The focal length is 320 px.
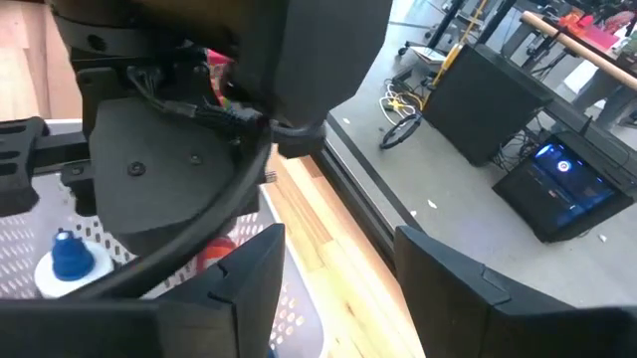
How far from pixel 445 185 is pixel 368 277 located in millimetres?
1797

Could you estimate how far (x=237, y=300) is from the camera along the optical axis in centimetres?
6.1

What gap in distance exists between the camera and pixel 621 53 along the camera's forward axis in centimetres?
195.7

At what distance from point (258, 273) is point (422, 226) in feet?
5.546

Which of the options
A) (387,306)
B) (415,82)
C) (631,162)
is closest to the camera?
(387,306)

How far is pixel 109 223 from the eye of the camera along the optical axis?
0.111 m

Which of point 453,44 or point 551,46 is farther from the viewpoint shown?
point 453,44

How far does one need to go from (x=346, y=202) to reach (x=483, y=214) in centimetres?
181.6

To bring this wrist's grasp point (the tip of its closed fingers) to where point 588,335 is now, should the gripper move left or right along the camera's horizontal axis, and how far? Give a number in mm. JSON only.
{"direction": "right", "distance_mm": 23}

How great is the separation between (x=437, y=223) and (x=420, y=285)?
1745 millimetres

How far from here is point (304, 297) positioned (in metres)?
0.197

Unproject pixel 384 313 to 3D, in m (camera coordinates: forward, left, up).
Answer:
(0.293, -0.063, -0.121)

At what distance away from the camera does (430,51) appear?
9.613 feet

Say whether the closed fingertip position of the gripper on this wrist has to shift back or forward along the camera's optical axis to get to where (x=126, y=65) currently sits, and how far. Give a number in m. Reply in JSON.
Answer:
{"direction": "forward", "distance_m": 0.021}

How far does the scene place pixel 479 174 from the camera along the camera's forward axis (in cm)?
216.9

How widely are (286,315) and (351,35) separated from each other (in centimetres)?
18.2

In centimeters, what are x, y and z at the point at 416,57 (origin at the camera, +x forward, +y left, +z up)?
(287.7, -90.2, 110.9)

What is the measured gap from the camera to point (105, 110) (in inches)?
5.04

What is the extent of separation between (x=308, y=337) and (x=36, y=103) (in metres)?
0.330

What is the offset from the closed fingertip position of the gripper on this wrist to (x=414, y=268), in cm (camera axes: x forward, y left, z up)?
(-2.1, -1.6, -0.6)

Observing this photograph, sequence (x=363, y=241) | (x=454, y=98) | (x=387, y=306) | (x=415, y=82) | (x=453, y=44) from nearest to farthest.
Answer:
(x=387, y=306), (x=363, y=241), (x=454, y=98), (x=415, y=82), (x=453, y=44)

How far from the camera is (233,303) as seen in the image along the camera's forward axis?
5.9 cm

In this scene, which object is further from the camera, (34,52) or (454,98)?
(454,98)

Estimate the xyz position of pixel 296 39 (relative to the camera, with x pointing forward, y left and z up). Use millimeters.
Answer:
(83, 5, 37)

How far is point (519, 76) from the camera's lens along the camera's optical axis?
1.987 metres

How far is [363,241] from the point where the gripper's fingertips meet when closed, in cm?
23.8

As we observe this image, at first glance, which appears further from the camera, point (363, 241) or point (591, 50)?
point (591, 50)
